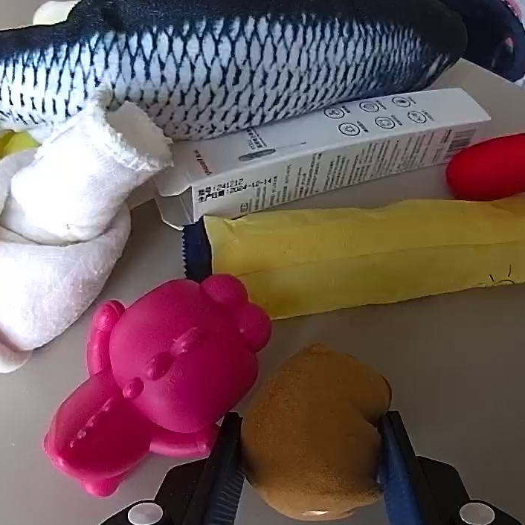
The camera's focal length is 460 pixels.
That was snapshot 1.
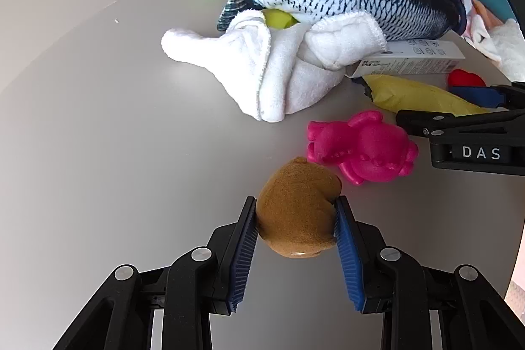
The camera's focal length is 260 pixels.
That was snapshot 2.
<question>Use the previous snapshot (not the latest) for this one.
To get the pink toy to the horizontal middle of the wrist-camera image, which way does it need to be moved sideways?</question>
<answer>right</answer>
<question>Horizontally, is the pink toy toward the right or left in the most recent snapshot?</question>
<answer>right</answer>
